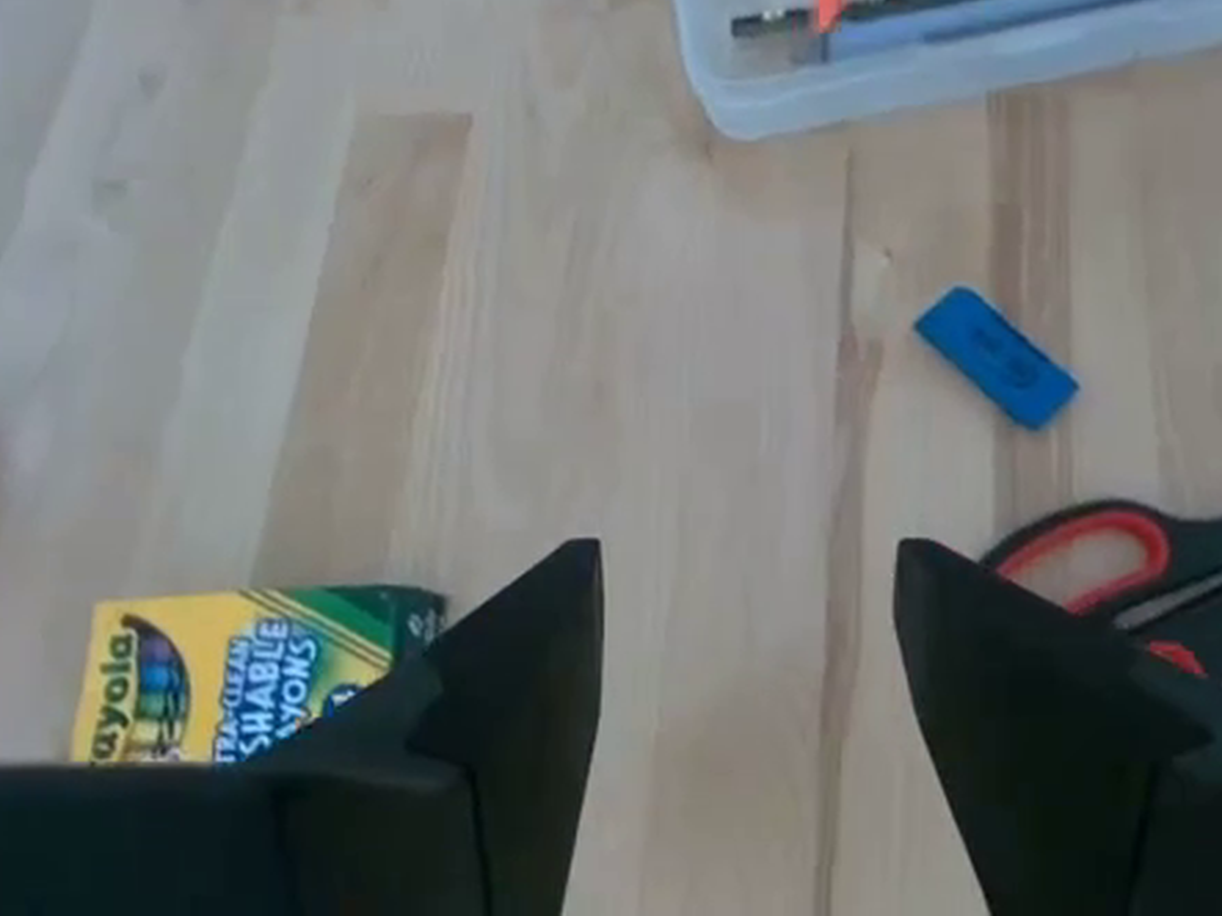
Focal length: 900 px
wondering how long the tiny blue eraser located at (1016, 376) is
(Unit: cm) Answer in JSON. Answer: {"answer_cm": 4.9}
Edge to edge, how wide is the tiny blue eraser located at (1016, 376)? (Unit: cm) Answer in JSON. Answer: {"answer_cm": 2.1}
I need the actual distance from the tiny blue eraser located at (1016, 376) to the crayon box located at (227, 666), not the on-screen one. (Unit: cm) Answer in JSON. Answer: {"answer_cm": 24.6}
